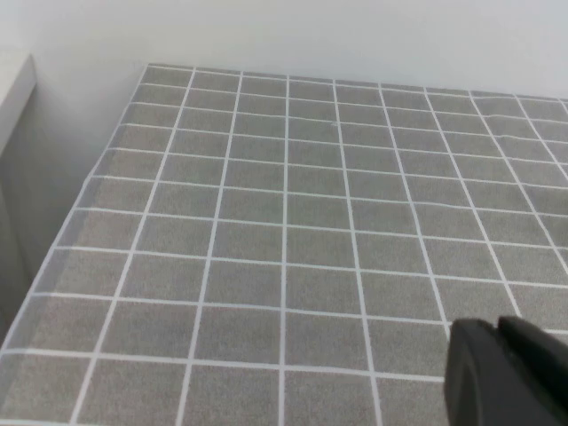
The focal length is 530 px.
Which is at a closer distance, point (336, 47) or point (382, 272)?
point (382, 272)

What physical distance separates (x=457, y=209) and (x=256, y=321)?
0.626 ft

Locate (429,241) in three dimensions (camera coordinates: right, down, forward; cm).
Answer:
(10.4, 1.5, 37.7)

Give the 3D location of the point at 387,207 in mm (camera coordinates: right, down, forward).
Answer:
(80, -10, 403)

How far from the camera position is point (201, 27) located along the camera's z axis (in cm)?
50.6

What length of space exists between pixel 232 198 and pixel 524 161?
0.860ft

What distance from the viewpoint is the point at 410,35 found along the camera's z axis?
0.52m

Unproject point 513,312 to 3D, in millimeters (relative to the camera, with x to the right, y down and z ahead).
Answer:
(142, 57, 331)

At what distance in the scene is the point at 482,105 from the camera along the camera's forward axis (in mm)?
551

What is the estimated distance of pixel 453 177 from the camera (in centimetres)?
44.3

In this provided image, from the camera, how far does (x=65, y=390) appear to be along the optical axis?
26.6 centimetres

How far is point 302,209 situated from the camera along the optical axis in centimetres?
39.8

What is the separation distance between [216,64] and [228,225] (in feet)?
0.74

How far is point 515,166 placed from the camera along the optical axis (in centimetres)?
46.5

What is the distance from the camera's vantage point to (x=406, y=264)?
1.173 feet

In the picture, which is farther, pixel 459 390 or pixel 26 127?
pixel 26 127

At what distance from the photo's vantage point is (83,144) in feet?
1.87

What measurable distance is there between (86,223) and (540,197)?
346mm

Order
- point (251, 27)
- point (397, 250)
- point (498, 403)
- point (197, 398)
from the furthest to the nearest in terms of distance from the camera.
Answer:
1. point (251, 27)
2. point (397, 250)
3. point (197, 398)
4. point (498, 403)

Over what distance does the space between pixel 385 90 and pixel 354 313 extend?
0.30 m

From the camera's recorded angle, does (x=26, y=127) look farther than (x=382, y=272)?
Yes

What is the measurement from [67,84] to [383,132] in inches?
12.21

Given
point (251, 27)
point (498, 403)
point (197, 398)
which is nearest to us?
point (498, 403)
